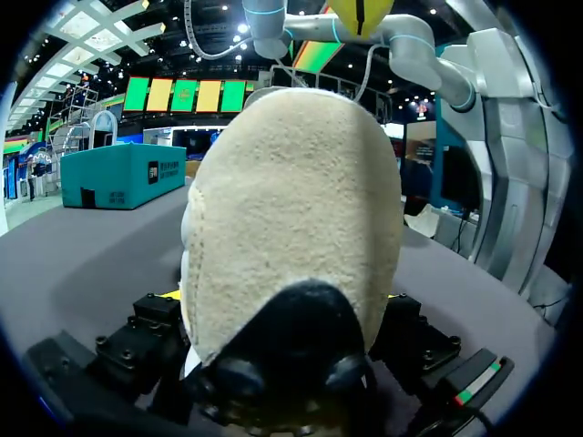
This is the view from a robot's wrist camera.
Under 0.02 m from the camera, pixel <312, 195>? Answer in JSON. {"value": false}
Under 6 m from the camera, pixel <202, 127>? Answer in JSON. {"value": true}
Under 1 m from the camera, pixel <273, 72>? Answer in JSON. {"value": false}
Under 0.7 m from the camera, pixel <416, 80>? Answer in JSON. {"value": true}
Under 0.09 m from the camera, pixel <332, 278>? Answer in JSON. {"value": true}
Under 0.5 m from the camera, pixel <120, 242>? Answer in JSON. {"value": true}
